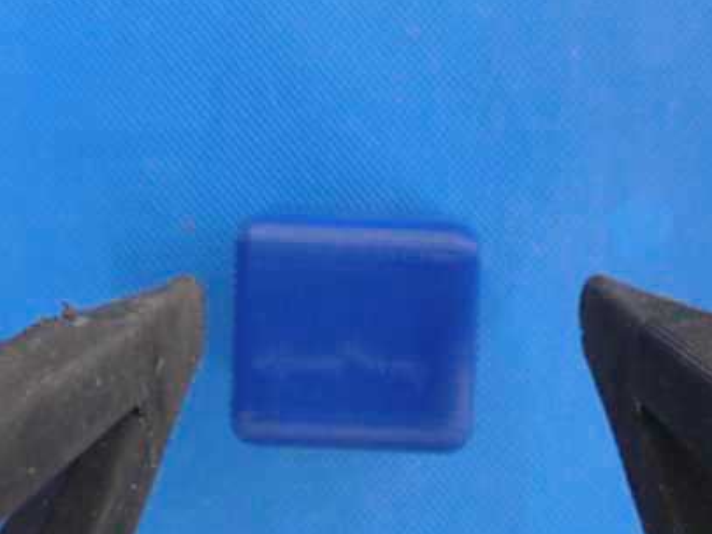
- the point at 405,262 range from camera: 0.191 m
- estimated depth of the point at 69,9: 0.229 m
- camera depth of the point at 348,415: 0.192 m
